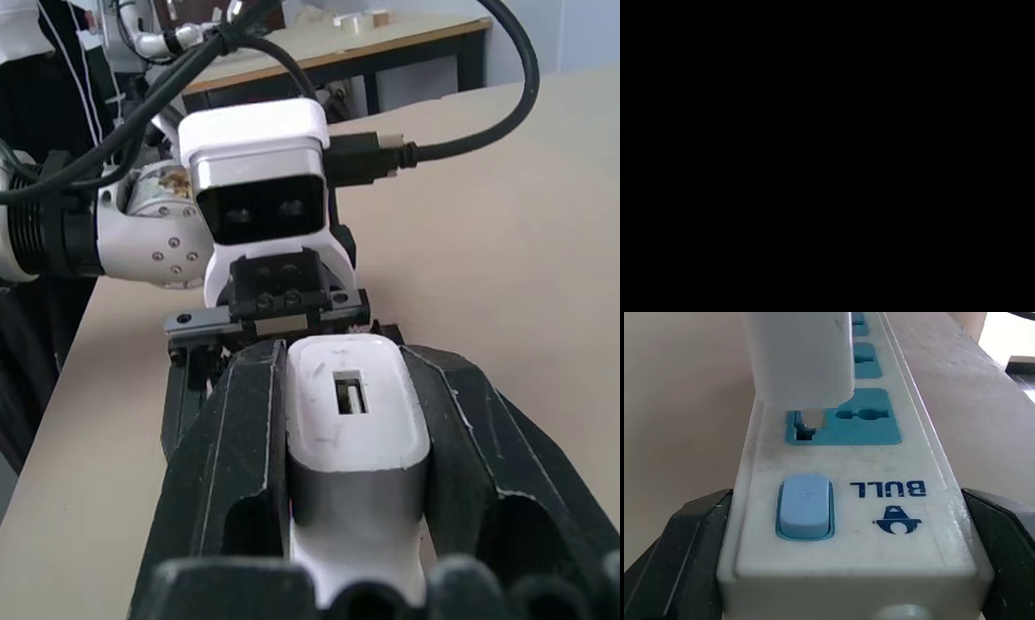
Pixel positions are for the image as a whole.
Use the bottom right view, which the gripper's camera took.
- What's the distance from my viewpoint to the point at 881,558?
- ~3.2 inches
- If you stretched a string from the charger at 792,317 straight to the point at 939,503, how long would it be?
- ~2.1 inches
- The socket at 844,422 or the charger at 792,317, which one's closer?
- the charger
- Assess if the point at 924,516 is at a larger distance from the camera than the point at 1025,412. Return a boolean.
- false
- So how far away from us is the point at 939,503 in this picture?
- ~3.7 inches
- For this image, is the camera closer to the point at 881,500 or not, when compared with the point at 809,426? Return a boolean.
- true
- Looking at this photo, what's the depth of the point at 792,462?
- ~4.1 inches
